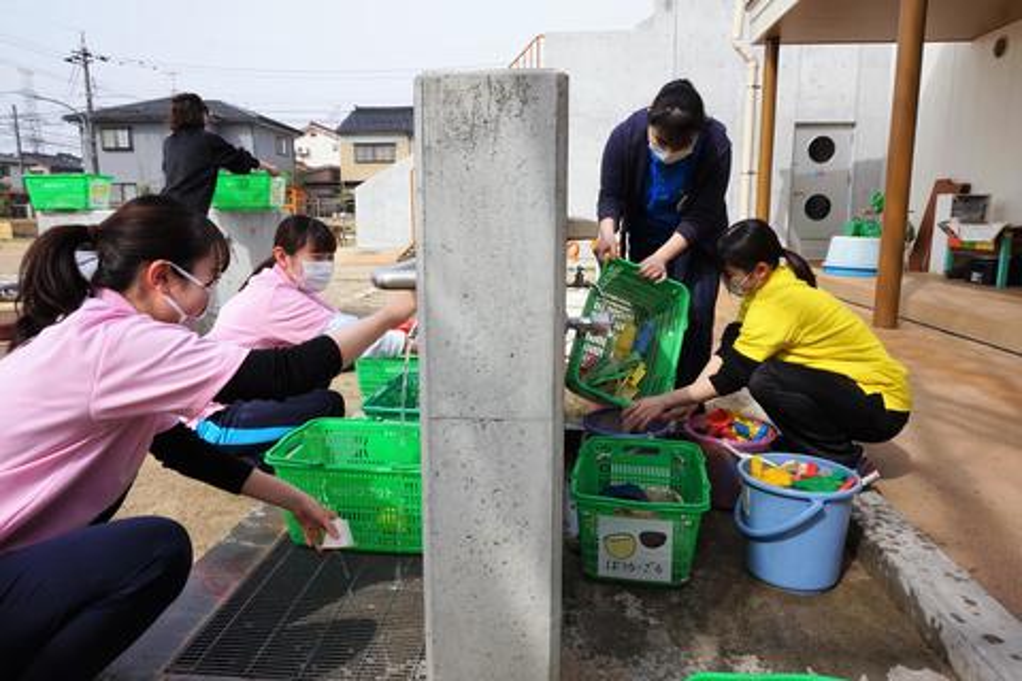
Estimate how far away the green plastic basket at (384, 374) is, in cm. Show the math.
Opposite edges: (357, 387), (417, 357)
True span ~ 38.1 cm
Span in the image = sqrt((417 - 357)**2 + (387 - 357)**2) = 67 px
Focal length ~ 740 px
Depth = focal length * true span / span in the image = 740 * 38.1 / 67 = 420.8 cm
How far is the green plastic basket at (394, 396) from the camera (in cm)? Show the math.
Opposite edges: (361, 406), (419, 405)
True span ~ 27.9 cm
Span in the image = sqrt((419 - 361)**2 + (406 - 405)**2) = 58 px
Depth = focal length * true span / span in the image = 740 * 27.9 / 58 = 356.0 cm
